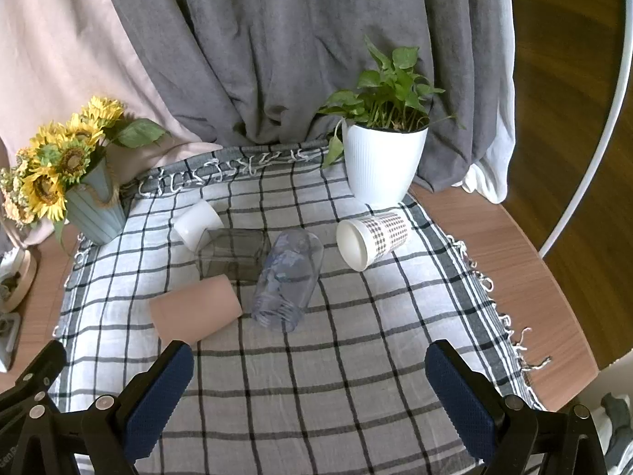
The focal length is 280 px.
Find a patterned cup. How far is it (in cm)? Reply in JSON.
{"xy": [366, 238], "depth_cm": 35.4}
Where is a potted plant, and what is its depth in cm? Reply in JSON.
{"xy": [384, 135], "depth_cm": 36.0}
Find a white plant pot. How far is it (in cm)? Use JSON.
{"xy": [381, 160], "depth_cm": 39.8}
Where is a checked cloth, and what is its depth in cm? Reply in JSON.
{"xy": [326, 416], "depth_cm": 27.9}
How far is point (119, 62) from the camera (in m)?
0.35
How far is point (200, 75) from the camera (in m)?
0.39
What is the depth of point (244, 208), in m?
0.50
